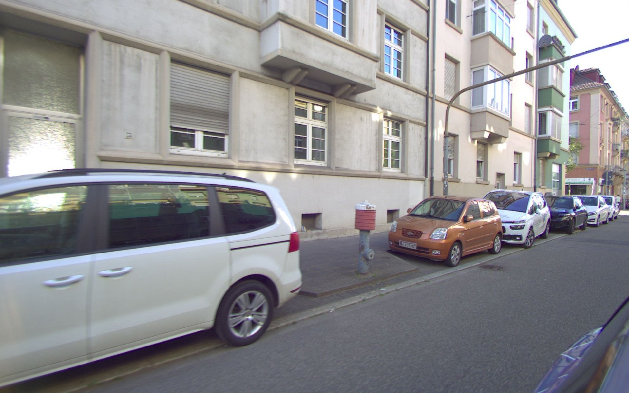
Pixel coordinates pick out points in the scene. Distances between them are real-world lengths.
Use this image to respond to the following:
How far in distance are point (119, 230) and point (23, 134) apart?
4.66m

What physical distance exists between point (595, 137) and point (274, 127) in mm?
47015

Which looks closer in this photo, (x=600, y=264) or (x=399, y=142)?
(x=600, y=264)

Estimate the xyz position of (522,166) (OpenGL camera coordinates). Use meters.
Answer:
(13.60, 1.64, -20.85)

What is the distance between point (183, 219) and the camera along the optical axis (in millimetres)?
3017

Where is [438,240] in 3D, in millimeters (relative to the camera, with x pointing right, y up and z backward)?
(2741, -978, -6958)

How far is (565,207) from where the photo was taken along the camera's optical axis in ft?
45.3

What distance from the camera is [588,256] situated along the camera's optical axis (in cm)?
811

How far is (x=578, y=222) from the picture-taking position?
13.6m

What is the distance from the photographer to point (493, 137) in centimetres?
1722

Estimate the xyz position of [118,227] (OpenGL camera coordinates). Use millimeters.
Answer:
(-1555, -269, -2636)

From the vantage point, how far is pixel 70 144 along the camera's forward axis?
19.8 ft

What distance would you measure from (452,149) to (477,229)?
8.08 metres

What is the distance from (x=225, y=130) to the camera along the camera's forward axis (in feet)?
24.8

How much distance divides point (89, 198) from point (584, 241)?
1362 cm

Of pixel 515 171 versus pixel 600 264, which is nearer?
pixel 600 264

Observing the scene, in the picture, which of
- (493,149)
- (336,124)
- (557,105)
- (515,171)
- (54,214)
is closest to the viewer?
(54,214)

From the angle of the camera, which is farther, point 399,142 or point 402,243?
point 399,142

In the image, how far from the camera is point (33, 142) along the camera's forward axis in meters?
5.75

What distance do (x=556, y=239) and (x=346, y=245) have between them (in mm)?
8326

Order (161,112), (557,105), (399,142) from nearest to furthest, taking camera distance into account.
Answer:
(161,112) → (399,142) → (557,105)

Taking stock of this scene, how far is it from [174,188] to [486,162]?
18.0 meters

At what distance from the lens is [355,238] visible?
9.45 meters
